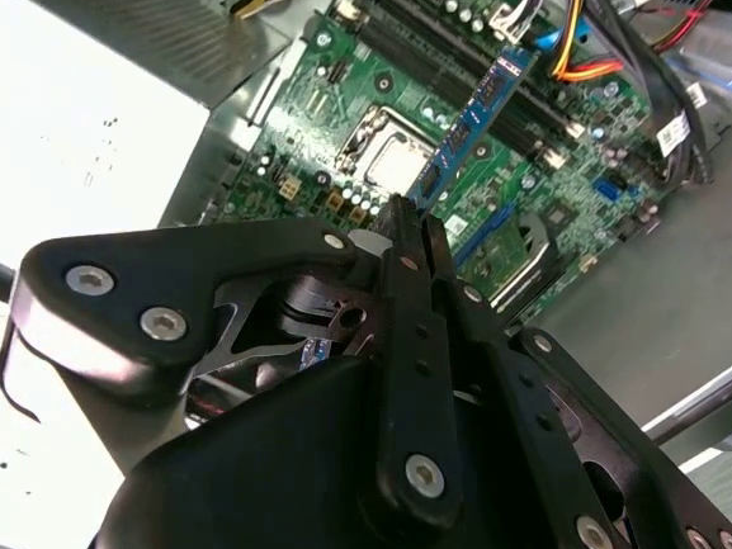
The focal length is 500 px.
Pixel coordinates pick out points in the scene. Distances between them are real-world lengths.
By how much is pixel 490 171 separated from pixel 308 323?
24.6cm

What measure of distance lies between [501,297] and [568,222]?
91 mm

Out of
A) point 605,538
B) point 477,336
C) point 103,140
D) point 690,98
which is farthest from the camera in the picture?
point 690,98

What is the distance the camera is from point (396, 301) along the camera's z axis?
0.103 m

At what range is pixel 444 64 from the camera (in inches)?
11.34

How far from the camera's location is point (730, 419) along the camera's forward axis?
0.707 ft

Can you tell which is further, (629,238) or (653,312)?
(629,238)

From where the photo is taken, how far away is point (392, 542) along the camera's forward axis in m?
0.063

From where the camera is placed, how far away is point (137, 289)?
77 millimetres

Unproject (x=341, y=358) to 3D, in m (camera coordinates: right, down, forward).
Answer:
(-0.004, 0.015, 0.092)

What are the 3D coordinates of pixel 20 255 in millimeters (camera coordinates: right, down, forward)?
(-148, -8, 215)

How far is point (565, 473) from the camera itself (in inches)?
3.02

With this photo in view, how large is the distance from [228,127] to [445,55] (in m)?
0.131

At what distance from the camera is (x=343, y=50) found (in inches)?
11.54

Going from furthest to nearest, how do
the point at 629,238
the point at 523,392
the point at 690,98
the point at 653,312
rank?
the point at 629,238
the point at 653,312
the point at 690,98
the point at 523,392

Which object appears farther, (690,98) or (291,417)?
(690,98)

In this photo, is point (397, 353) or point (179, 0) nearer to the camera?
point (397, 353)

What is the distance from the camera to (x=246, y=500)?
6.0 centimetres

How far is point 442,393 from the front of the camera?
83 millimetres

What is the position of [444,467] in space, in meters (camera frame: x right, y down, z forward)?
(0.011, 0.026, 0.069)

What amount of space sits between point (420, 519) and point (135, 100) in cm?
17.0

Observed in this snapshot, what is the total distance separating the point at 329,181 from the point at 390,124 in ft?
0.188

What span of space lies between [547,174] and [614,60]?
7.8 cm
